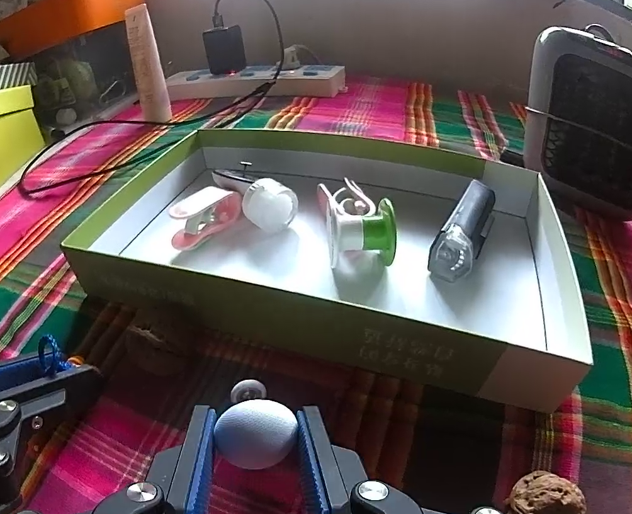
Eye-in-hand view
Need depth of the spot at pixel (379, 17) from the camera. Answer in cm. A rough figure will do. roughly 50cm
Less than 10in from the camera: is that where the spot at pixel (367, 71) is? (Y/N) N
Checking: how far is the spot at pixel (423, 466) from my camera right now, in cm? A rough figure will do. roughly 12cm
